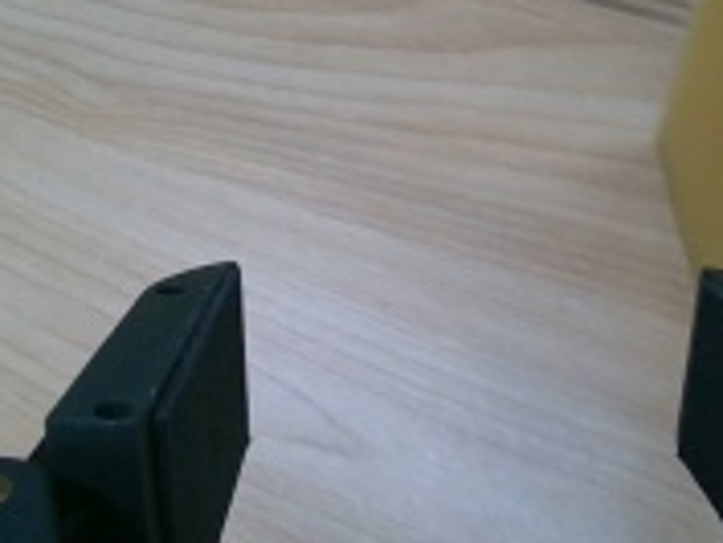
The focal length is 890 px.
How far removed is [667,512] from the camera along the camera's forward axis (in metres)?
0.151

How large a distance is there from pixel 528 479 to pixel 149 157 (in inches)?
4.71

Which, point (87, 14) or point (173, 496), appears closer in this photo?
point (173, 496)

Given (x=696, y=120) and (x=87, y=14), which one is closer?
(x=696, y=120)

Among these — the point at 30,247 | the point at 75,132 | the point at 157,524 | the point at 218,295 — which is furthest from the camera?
the point at 75,132

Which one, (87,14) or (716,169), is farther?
(87,14)

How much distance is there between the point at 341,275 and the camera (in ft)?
0.621

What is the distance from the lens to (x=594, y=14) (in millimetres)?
238

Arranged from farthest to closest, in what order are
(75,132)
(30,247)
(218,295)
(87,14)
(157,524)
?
(87,14) > (75,132) > (30,247) > (218,295) > (157,524)

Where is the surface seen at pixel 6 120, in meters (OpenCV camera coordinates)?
(-0.090, -0.038, 0.230)

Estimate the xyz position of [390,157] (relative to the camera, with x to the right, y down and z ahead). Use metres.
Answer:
(0.007, -0.027, 0.210)

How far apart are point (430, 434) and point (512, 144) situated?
3.10 inches

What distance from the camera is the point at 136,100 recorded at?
0.230 meters

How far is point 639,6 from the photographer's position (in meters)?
0.239

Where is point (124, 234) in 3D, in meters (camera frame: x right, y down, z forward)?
(-0.053, -0.008, 0.202)

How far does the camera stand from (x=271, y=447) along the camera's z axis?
166mm

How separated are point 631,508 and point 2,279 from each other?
0.456 feet

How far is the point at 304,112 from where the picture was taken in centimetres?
22.2

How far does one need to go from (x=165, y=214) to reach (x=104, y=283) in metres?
0.022

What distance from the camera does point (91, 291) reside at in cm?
19.2

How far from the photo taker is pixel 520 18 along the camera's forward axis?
240 millimetres

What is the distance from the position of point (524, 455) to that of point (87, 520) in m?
0.103

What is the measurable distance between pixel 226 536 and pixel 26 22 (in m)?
0.170
